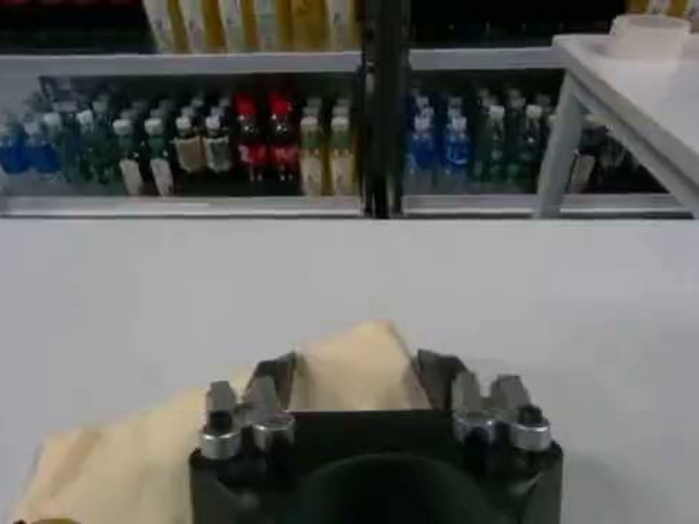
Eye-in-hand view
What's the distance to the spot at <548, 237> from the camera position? 31.4 centimeters.
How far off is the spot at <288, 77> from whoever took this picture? 116.6 centimeters.
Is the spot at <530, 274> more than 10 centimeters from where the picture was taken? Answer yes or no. Yes.
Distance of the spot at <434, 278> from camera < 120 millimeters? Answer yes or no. No.
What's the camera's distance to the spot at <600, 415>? 20.5 centimeters.
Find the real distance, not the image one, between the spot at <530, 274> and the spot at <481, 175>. 88.1 centimeters.
